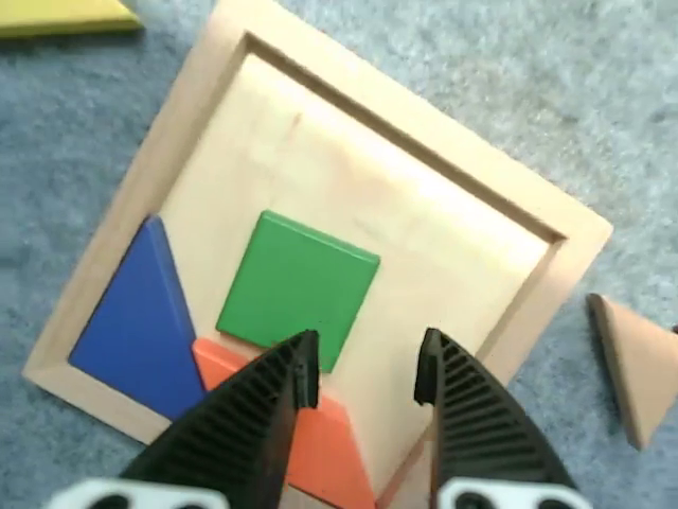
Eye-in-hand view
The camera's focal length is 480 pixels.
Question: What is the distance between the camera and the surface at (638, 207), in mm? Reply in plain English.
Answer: In this image, the depth of the surface at (638, 207) is roughly 139mm.

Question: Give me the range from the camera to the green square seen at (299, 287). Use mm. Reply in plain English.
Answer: Along the camera's viewing axis, the green square seen at (299, 287) is 131mm out.

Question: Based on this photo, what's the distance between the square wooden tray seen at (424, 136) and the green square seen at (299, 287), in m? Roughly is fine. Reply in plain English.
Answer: The distance separating the square wooden tray seen at (424, 136) and the green square seen at (299, 287) is roughly 0.05m.

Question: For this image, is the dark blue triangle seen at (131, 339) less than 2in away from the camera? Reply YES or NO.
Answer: NO

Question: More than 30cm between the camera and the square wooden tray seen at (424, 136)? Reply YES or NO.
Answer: NO

